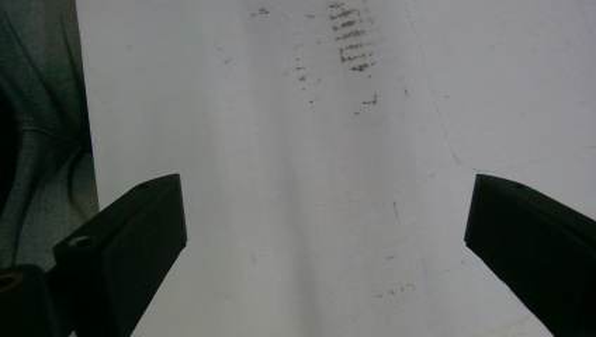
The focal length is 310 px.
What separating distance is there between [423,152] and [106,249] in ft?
0.85

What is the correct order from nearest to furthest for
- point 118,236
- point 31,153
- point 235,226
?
point 118,236, point 235,226, point 31,153

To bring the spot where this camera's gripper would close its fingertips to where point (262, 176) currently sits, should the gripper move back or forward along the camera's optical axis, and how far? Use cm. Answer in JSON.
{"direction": "forward", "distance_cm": 14.3}

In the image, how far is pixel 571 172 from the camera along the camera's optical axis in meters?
0.28

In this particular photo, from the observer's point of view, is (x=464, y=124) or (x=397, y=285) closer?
(x=397, y=285)

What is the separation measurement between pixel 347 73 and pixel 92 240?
252mm

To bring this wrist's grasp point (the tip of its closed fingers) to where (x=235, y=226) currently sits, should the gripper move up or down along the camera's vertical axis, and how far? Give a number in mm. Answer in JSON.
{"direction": "down", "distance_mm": 41}

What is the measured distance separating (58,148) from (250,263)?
297mm

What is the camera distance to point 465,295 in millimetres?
251

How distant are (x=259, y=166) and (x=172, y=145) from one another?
75 millimetres

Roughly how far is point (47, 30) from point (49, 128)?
125mm

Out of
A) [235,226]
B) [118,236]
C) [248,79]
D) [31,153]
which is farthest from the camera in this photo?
[31,153]

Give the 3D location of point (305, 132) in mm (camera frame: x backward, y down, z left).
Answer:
(-264, -31, -7)

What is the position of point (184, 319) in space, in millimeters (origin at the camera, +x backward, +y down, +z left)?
(-233, 116, 87)

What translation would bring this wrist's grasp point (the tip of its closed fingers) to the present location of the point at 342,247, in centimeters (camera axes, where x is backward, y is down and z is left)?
(-13.8, 5.9, -2.8)

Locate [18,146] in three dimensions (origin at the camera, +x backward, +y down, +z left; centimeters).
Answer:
(-33.1, -2.3, 30.4)

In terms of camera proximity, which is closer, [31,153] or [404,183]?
[404,183]

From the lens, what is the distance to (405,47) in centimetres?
28.4

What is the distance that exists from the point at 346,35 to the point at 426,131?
0.374ft

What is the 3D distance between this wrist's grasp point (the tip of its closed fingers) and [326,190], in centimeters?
14.6

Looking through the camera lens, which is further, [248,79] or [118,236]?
[248,79]

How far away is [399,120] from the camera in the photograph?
0.894ft

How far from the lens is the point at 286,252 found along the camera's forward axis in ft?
0.81

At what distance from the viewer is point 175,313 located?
0.23 metres

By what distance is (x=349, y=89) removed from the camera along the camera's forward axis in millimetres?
273

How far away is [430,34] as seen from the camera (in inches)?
11.36

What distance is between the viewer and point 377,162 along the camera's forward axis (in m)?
0.27
